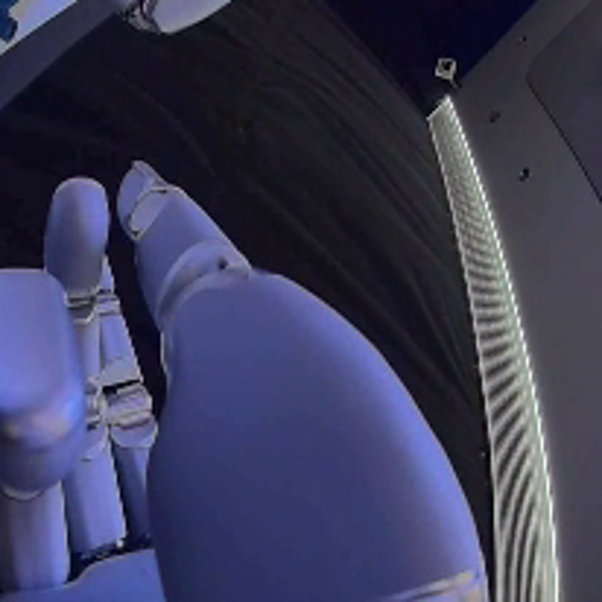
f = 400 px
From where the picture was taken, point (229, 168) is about 1.01 metres away.
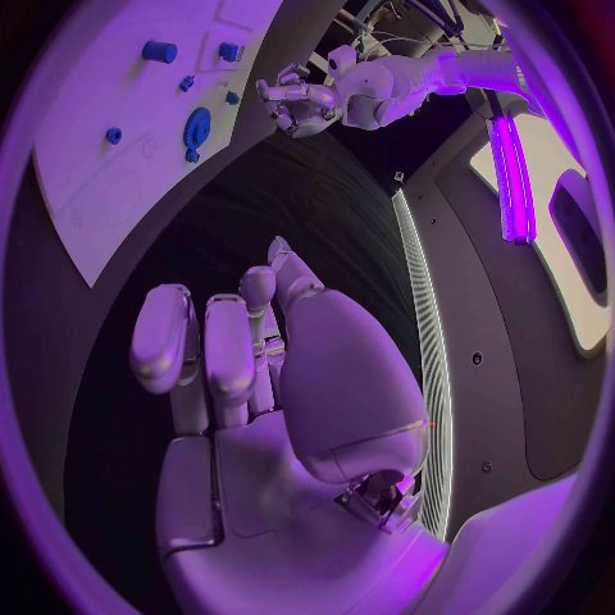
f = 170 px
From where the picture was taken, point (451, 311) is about 1.11 metres away.
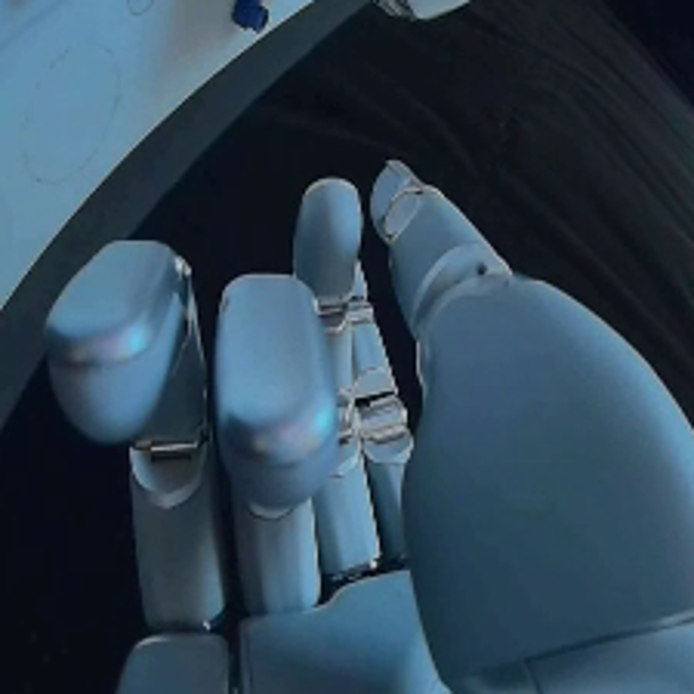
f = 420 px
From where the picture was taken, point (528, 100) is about 1.13 metres away.
